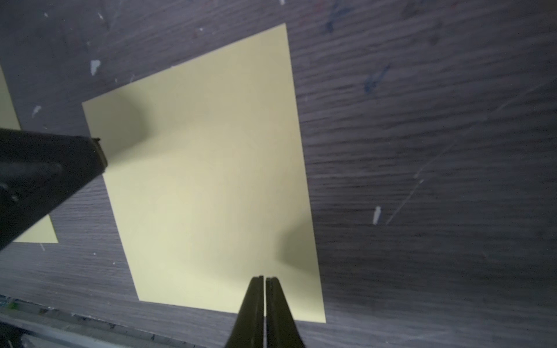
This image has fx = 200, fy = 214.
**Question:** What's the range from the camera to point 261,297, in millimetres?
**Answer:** Roughly 80 mm from the viewpoint.

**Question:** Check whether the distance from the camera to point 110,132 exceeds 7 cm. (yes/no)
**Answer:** Yes

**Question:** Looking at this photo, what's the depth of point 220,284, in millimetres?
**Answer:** It's about 127 mm away.

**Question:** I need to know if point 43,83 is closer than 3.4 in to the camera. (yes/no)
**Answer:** No

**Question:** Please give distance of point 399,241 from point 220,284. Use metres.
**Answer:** Roughly 0.106 m.

